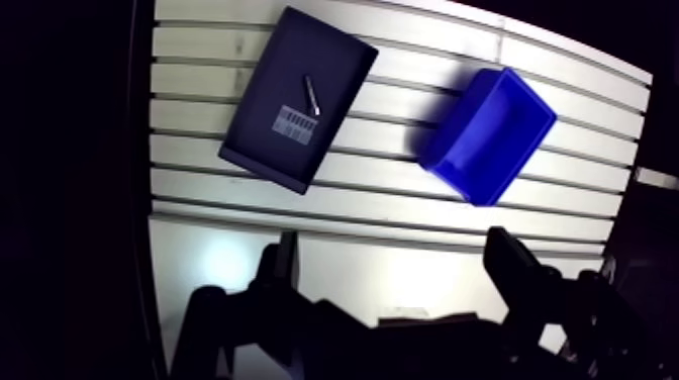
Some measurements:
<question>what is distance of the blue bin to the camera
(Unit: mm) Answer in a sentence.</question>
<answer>The image puts the blue bin at a depth of 508 mm.</answer>
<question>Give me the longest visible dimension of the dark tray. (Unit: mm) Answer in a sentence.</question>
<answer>End to end, the dark tray spans about 212 mm.</answer>
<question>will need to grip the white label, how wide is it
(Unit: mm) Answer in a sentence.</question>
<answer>The width of the white label is 36 mm.</answer>
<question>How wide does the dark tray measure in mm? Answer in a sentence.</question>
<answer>Side to side, the width of the dark tray is about 128 mm.</answer>
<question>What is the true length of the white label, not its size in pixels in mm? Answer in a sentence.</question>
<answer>Measured along its longest side, the white label is about 53 mm.</answer>
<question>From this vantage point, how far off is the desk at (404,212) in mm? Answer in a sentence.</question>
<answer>The image puts the desk at a depth of 552 mm.</answer>
